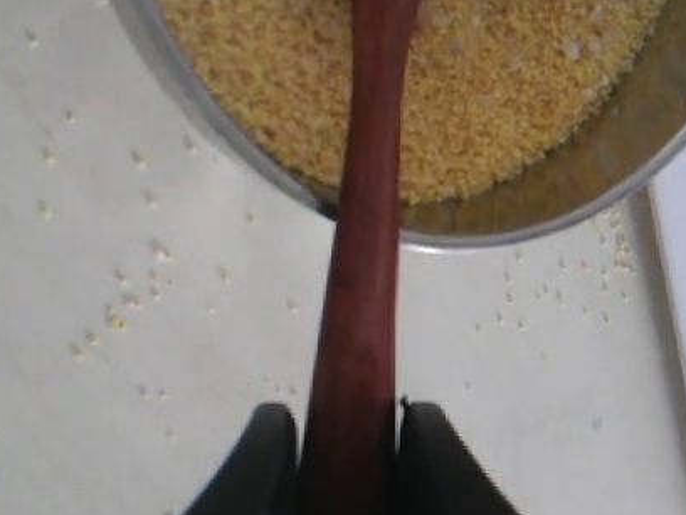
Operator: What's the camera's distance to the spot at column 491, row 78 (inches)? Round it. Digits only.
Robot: 7
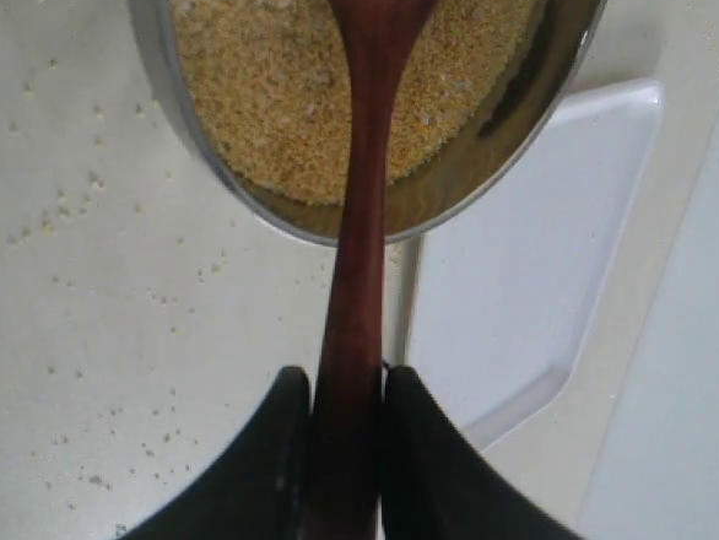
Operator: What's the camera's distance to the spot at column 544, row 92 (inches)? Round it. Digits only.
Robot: 8
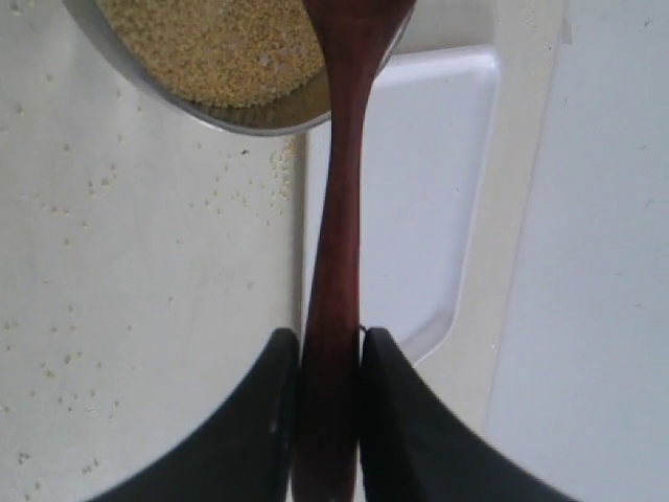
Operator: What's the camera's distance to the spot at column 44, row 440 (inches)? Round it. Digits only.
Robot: 9
